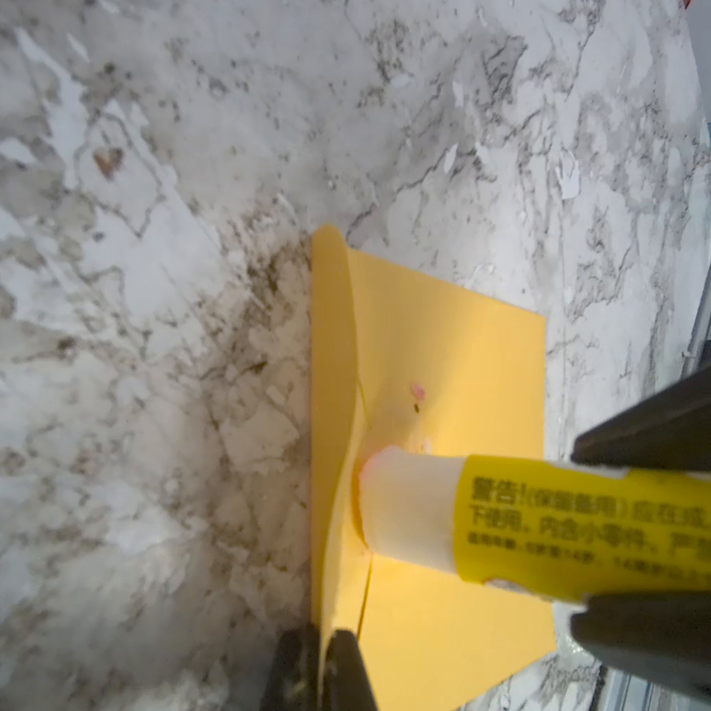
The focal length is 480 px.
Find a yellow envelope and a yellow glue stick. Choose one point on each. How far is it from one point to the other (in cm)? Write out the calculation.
Yellow envelope: at (408, 337), depth ≈ 12.2 cm
Yellow glue stick: at (555, 531), depth ≈ 7.2 cm
Difference across the image ≈ 3.3 cm
Depth difference = 12.2 - 7.2 = 5.0 cm
Straight-line distance = √(difference across the image² + depth difference²) = √(3.3² + 5.0²) = 6.0 cm
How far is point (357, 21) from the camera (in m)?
0.121
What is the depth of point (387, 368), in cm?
11.6
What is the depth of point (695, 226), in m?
0.347
